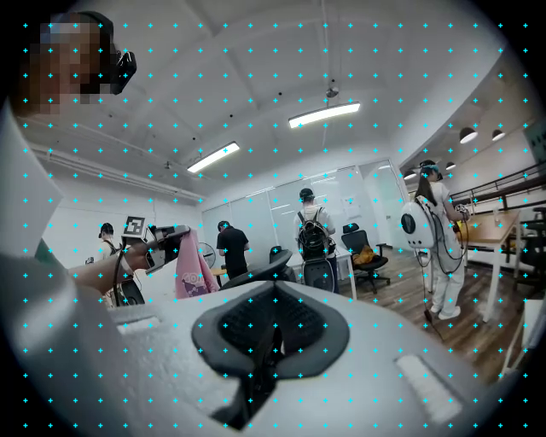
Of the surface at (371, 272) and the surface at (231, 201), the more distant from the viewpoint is the surface at (231, 201).
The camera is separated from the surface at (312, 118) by 177 cm.
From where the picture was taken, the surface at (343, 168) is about 276 cm away.
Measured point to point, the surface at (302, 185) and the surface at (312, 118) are 151 cm apart.
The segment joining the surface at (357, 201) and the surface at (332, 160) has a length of 117 cm.
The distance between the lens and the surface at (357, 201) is 261 cm.
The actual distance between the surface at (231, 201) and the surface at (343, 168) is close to 306 cm.
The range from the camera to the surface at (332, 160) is 286 cm.
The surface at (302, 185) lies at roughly 301 cm from the camera.
